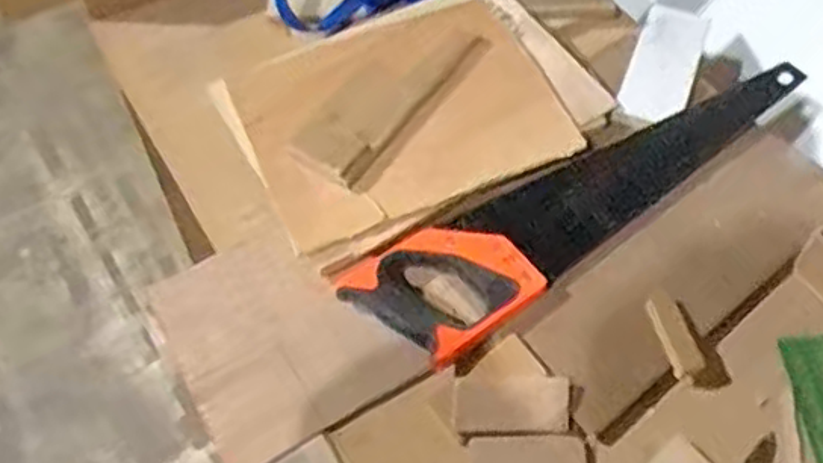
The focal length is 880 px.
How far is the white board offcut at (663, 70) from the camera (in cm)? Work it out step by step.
Edge pixels: (679, 9), (645, 123)
Actual size ≈ 12.7 cm
Size in the image = √((679 − 645)² + (123 − 9)²) = 119 px
Depth = focal length × actual size ÷ size in the image = 880 × 12.7 ÷ 119 = 93.9 cm
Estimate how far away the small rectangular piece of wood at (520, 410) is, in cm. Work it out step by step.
Edge pixels: (453, 409), (572, 404)
Actual size ≈ 9.4 cm
Size in the image = √((572 − 453)² + (409 − 404)²) = 119 px
Depth = focal length × actual size ÷ size in the image = 880 × 9.4 ÷ 119 = 69.5 cm
